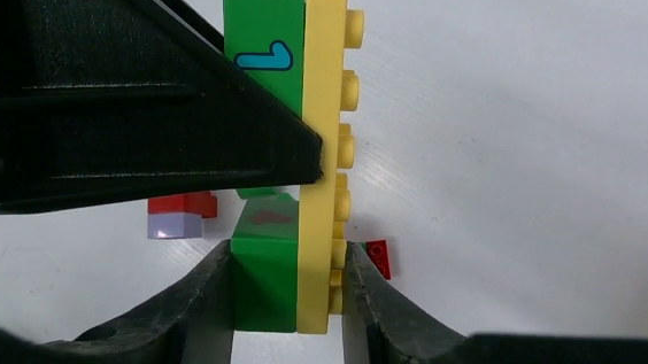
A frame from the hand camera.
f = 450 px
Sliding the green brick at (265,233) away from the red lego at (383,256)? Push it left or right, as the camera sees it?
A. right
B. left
B. left
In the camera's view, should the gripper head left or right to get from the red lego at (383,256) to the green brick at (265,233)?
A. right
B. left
B. left
